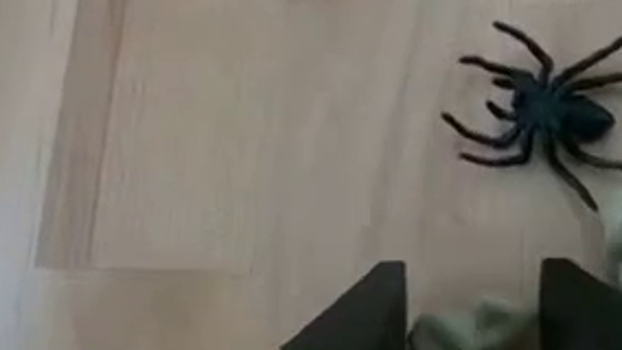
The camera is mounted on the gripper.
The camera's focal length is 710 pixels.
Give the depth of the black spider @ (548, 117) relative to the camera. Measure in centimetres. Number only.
11.0
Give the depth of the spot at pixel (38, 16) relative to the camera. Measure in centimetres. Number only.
15.2
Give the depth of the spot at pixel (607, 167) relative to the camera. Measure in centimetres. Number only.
10.6
